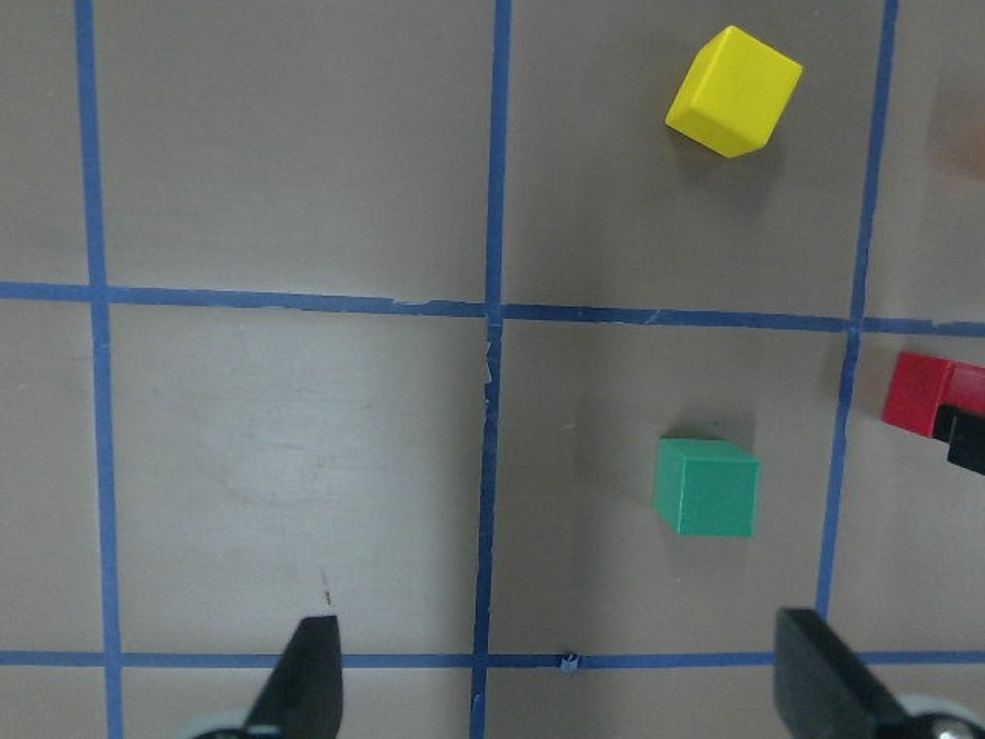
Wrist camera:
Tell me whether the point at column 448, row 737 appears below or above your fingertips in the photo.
below

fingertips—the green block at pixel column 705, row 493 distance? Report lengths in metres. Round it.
roughly 0.29 metres

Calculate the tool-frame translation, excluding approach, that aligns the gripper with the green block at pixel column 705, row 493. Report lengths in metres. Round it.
0.11 metres to the right and 0.05 metres down

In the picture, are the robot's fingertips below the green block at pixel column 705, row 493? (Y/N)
Y

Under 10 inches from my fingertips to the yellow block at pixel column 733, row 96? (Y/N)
N

